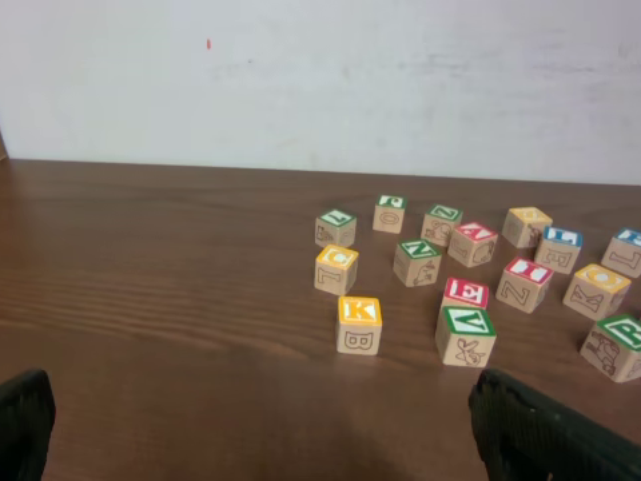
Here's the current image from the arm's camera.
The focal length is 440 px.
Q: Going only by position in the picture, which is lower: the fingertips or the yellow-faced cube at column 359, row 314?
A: the fingertips
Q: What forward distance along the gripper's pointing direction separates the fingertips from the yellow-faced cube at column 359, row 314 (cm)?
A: 18.7 cm
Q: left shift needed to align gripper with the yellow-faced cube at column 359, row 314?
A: no
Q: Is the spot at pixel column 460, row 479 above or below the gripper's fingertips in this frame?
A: below
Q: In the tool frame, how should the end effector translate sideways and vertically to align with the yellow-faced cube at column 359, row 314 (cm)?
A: right 7.3 cm and down 11.3 cm
